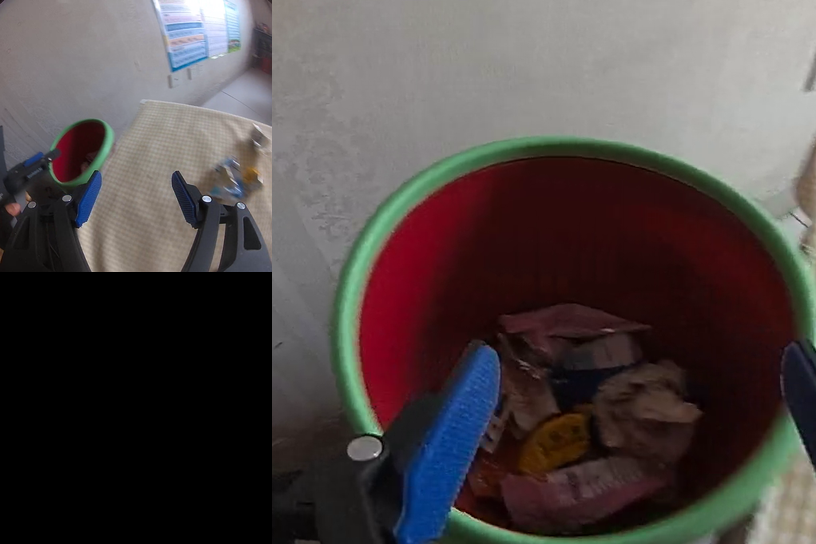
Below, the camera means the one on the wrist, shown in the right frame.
the crumpled brown paper wad near (646,399) distance to camera: 331 mm
nearer to lens (the surface at (321,342) / the yellow packet near (559,432)): The yellow packet near (559,432)
d(the yellow packet near (559,432), the crumpled brown paper wad near (646,399)): 67 mm
the surface at (360,275) distance from the surface at (605,168): 164 mm
the surface at (291,199) camera depth: 371 mm
farthest of the surface at (616,500) and the surface at (360,275): The surface at (616,500)
the surface at (321,342) → the surface at (291,199) length: 197 mm
depth at the surface at (605,168): 307 mm
